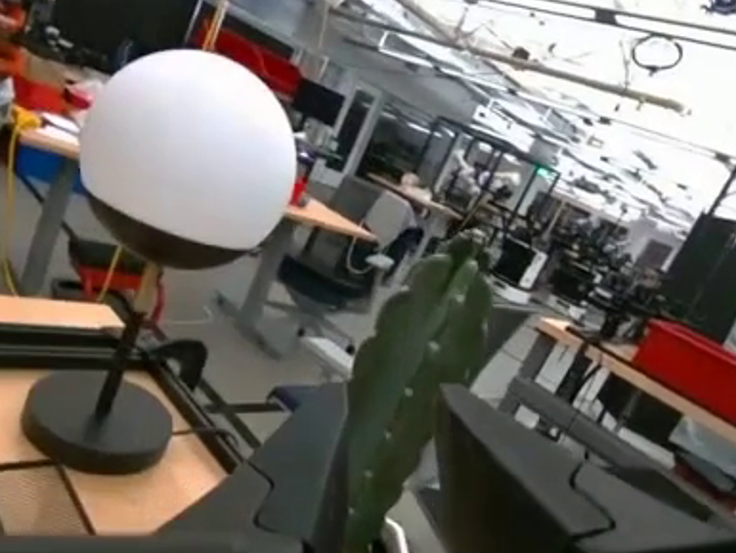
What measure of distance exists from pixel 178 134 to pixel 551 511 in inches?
19.47

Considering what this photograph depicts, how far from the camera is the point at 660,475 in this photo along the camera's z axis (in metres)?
2.340

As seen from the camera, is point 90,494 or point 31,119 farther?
point 31,119

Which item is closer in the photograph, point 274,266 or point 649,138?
point 274,266

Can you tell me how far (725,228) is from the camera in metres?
3.929

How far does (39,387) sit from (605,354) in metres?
2.305

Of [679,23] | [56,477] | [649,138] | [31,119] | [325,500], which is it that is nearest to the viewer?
[325,500]

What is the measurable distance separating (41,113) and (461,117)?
12.228 feet

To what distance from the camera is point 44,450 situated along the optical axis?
21.98 inches

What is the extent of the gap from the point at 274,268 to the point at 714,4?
3.298 m

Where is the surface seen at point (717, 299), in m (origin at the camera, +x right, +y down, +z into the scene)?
(2.147, 0.146, 3.914)

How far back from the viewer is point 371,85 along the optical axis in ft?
18.206

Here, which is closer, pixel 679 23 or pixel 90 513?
pixel 90 513

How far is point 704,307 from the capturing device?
393.0cm

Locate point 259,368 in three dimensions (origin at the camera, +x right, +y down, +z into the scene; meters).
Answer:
(-0.544, 0.456, 3.009)

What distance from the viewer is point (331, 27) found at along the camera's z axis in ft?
18.296

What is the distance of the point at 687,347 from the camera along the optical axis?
2406mm

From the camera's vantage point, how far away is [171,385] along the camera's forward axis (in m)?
0.753

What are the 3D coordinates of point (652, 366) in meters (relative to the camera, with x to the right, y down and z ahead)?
(1.109, 0.354, 2.462)

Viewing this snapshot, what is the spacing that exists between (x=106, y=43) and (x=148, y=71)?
4.347 m

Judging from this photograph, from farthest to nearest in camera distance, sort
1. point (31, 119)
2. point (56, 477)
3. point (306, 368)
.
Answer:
point (306, 368), point (31, 119), point (56, 477)

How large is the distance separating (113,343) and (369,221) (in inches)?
115.94

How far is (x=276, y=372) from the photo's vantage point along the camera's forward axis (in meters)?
3.053
